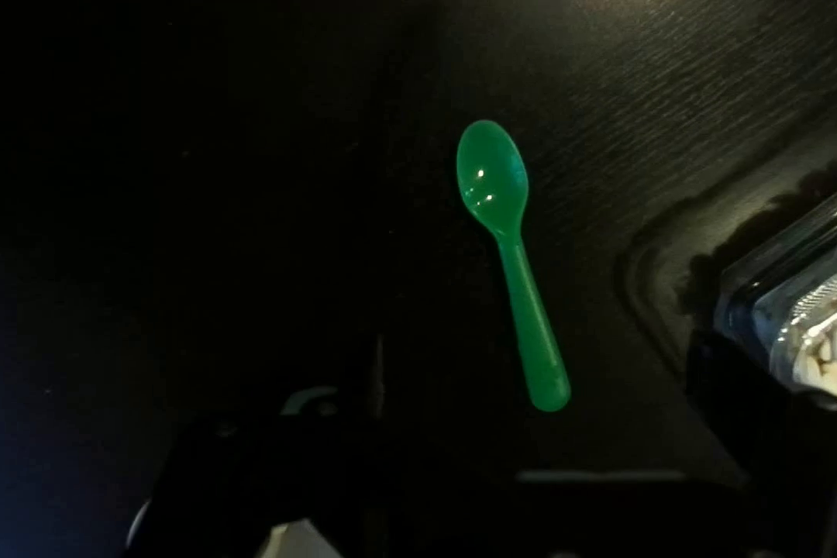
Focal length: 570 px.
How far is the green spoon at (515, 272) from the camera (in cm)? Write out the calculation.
True size ≈ 15.8 cm
Opposite edges: (477, 121), (550, 411)
Apparent size = sqrt((550 - 477)^2 + (411 - 121)^2) = 299 px
Depth = focal length * true size / apparent size = 570 * 15.8 / 299 = 30.1 cm
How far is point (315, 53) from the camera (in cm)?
26.9
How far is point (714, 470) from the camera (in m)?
0.321
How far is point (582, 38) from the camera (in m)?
0.266
